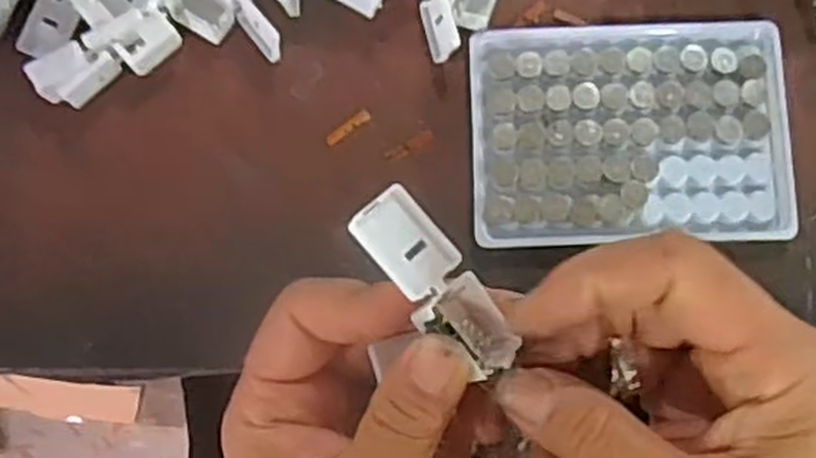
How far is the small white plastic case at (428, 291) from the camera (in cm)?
23.2
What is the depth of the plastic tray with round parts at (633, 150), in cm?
36.0
